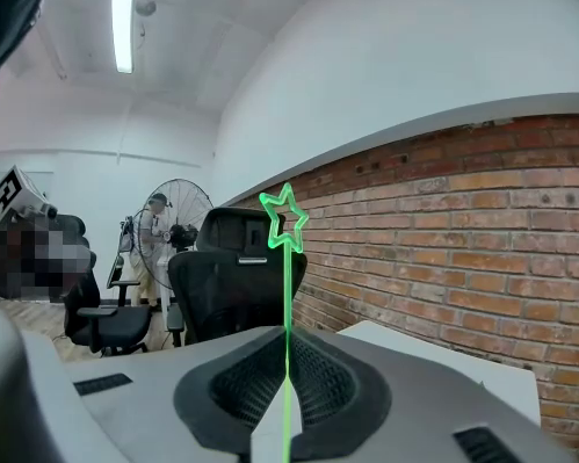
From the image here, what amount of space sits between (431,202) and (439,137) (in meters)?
0.230

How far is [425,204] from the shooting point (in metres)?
0.497

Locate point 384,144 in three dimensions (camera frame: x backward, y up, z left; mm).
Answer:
(-583, 330, -355)

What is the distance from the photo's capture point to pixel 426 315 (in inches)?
17.68

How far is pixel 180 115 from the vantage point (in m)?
2.334

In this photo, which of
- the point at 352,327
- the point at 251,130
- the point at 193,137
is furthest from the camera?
the point at 193,137

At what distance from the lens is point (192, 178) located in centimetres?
247.9

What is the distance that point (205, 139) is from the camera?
102.70 inches

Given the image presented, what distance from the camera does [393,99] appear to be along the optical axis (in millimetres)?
458

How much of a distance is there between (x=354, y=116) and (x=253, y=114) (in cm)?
119.1

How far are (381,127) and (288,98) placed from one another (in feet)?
2.450

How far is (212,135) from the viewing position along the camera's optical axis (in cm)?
268.0

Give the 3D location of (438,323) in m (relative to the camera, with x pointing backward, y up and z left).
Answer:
(-0.414, -0.282, -0.472)

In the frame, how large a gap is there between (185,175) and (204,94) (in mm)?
1314

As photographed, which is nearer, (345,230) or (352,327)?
(352,327)

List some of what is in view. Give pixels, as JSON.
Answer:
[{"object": "thin green star stick", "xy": [287, 299]}]

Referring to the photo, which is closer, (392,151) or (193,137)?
(392,151)

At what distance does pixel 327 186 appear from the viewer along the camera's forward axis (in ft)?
2.829
